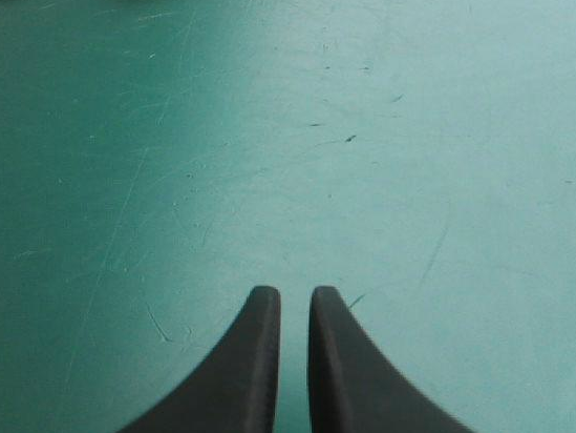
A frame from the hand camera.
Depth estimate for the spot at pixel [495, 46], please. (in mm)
268
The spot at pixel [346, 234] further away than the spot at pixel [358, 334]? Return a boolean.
True
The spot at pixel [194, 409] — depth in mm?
73
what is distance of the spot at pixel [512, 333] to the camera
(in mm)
220
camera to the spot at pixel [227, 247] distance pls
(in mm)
230
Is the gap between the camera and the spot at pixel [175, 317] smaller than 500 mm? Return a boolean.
True
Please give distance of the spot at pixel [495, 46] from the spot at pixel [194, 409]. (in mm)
257
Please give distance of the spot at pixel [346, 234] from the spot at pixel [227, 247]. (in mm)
54
